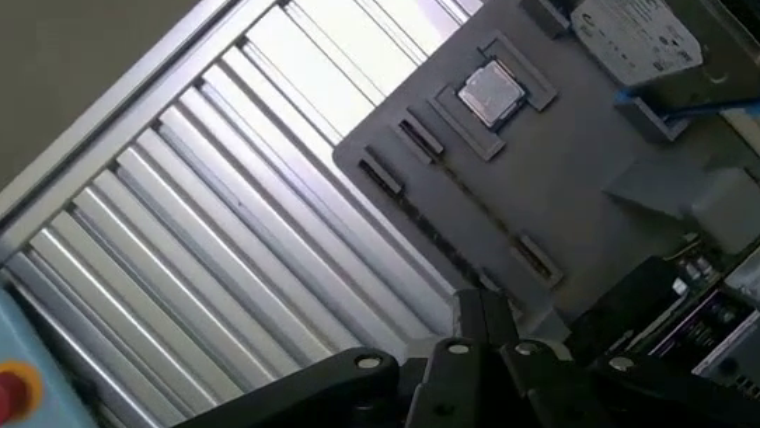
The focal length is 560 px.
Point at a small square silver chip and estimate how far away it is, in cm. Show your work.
Location: (491, 94)
Opposite edges: (473, 73), (510, 113)
Size in pixels = sqrt((510 - 473)**2 + (113 - 73)**2) = 54 px
Actual size ~ 3.5 cm
Distance = focal length * actual size / size in pixels = 560 * 3.5 / 54 = 36.3 cm
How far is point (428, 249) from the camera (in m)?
0.362
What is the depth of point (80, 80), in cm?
102.7
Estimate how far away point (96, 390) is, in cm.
36.6
